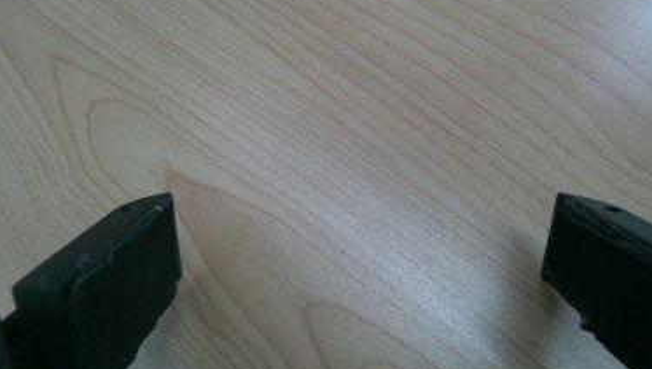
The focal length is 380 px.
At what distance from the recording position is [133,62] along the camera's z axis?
137 mm

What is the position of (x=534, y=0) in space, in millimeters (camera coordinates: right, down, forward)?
(79, -70, 144)

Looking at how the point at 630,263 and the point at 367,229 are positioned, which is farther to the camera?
the point at 367,229

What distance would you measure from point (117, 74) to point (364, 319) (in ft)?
0.386

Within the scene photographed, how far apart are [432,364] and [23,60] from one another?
17.0cm

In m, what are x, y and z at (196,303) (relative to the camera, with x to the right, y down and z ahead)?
(-0.034, 0.031, 0.099)

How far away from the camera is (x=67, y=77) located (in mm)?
134

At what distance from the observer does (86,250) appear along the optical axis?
0.062m

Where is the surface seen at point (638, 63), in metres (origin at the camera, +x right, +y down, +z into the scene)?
(0.107, -0.041, 0.129)

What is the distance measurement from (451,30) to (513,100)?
3.6cm

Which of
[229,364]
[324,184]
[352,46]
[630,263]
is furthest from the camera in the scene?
[352,46]

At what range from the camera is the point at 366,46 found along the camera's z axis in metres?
0.136

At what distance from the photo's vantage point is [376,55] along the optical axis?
134mm

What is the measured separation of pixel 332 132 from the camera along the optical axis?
0.121 meters

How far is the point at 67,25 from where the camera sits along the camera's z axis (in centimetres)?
14.6

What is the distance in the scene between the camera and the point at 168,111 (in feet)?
0.415

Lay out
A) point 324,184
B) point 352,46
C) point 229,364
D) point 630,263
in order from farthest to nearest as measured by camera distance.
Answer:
point 352,46 → point 324,184 → point 229,364 → point 630,263

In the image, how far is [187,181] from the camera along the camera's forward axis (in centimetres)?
11.5

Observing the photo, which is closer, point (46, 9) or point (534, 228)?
point (534, 228)

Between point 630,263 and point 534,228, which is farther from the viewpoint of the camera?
point 534,228

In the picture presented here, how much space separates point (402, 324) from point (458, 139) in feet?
0.193

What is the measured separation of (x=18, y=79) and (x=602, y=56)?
20.6 cm
